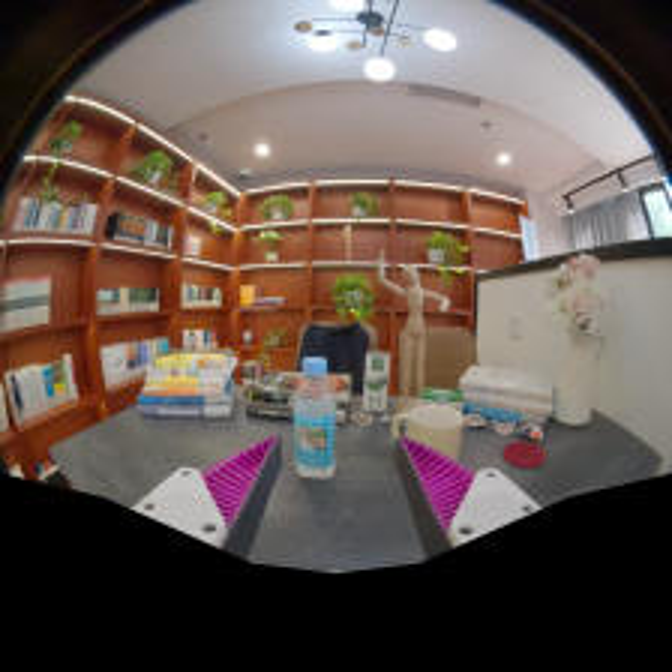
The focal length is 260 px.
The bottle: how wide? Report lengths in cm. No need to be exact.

5

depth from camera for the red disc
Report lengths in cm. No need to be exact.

33

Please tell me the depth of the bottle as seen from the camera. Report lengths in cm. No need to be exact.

33

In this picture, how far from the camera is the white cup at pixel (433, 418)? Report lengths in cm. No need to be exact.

37

